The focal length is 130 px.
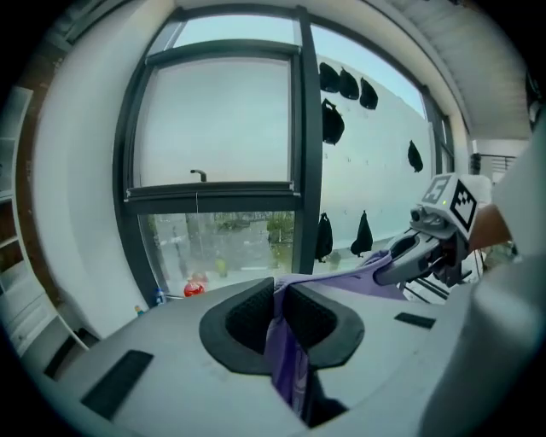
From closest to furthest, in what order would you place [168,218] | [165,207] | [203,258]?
[165,207]
[168,218]
[203,258]

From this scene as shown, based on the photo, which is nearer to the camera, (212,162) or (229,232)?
(212,162)

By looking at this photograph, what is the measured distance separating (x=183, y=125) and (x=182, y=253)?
630 mm

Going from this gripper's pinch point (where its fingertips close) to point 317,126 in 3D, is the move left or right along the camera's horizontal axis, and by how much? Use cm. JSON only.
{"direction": "right", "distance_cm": 17.0}

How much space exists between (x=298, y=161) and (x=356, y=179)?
404 millimetres

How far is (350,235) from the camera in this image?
0.74 meters

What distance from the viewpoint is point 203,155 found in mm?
473

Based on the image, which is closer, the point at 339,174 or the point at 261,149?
the point at 261,149

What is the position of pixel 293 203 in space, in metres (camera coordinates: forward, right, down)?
(0.545, 0.078, -0.056)

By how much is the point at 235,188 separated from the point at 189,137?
312 mm

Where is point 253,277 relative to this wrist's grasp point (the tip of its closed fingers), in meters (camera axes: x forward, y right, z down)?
(0.596, -0.136, 0.306)

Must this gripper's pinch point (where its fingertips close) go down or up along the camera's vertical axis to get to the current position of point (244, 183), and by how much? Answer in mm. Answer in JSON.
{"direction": "up", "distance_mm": 182}

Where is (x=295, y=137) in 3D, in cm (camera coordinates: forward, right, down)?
(49.0, 8.4, -33.3)

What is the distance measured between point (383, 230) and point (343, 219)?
1.429 feet

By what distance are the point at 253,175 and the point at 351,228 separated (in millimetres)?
643

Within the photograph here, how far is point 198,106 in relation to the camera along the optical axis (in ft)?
1.36

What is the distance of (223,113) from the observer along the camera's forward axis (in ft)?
1.47

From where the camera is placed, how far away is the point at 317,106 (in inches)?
17.54

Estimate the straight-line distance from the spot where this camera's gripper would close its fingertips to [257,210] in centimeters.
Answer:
43.8

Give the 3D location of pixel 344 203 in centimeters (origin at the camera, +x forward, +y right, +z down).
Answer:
(67.9, 38.9, -7.4)

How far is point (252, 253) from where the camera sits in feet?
2.16

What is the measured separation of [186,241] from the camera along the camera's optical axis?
0.58 metres

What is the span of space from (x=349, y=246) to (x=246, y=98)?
99.1cm

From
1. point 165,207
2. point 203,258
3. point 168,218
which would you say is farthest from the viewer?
point 203,258

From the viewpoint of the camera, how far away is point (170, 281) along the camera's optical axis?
24.23 inches

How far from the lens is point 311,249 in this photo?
57.7cm

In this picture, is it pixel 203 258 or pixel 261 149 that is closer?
pixel 261 149
